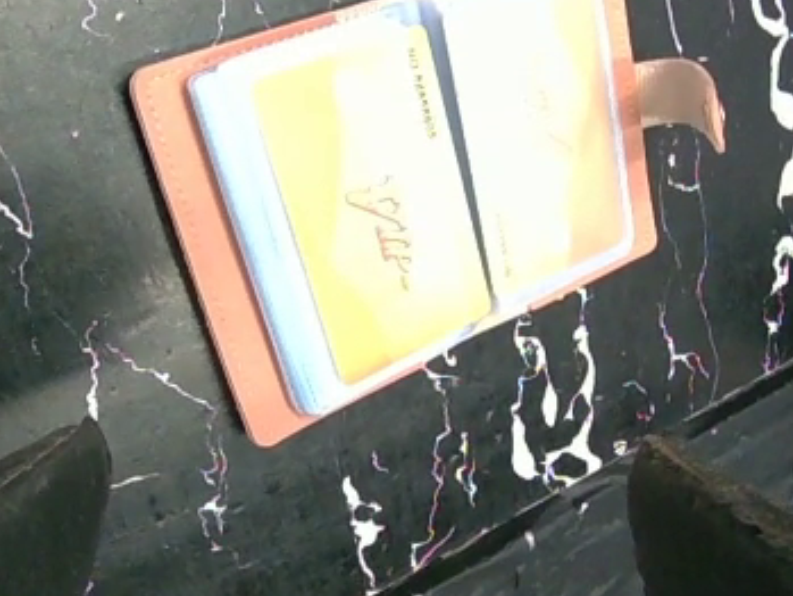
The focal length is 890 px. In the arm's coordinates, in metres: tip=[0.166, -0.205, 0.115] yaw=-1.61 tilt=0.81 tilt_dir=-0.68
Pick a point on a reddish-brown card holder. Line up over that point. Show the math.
Reddish-brown card holder: at (228, 312)
Where the gripper would land: (165, 325)
Error right in the image ~ 0.015 m
Error up in the image ~ 0.004 m
Image right, in the arm's axes = (cos(yaw), sin(yaw)) = (cos(-1.61), sin(-1.61)) = (-0.039, -0.999)
Image up, in the arm's axes = (-sin(yaw), cos(yaw)) = (0.999, -0.039)
Move = error right * image right + error up * image up = 0.015 * (-0.039, -0.999) + 0.004 * (0.999, -0.039) = (0.003, -0.015) m
Target = tip + move = (0.166, -0.205) + (0.003, -0.015) = (0.169, -0.220) m
Length of the move = sqrt(0.003**2 + (-0.015)**2) = 0.015 m
Lined up before the move (within 0.02 m)? 0.015 < 0.02, so yes
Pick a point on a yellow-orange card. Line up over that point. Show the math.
Yellow-orange card: at (369, 210)
Where the gripper would land: (165, 325)
Error right in the image ~ 0.053 m
Error up in the image ~ 0.028 m
Image right, in the arm's axes = (cos(yaw), sin(yaw)) = (cos(-1.61), sin(-1.61)) = (-0.039, -0.999)
Image up, in the arm's axes = (-sin(yaw), cos(yaw)) = (0.999, -0.039)
Move = error right * image right + error up * image up = 0.053 * (-0.039, -0.999) + 0.028 * (0.999, -0.039) = (0.026, -0.054) m
Target = tip + move = (0.166, -0.205) + (0.026, -0.054) = (0.192, -0.259) m
Length of the move = sqrt(0.026**2 + (-0.054)**2) = 0.060 m
Lined up before the move (within 0.02 m)? 0.060 >= 0.02, so no
